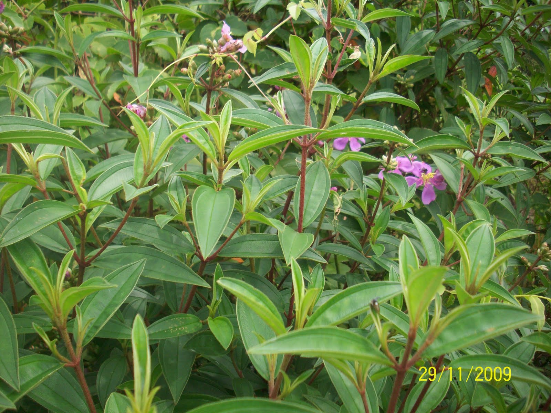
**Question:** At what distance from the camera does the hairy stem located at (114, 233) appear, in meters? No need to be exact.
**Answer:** ~0.50 m

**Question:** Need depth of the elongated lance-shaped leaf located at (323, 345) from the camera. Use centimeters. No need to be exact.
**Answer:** ~35 cm

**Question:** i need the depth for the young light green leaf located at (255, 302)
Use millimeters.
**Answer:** ~374 mm

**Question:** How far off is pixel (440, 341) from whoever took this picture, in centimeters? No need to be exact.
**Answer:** ~37 cm

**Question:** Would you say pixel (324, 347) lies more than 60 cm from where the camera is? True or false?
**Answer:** false

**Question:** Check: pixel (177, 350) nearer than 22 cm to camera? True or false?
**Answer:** false

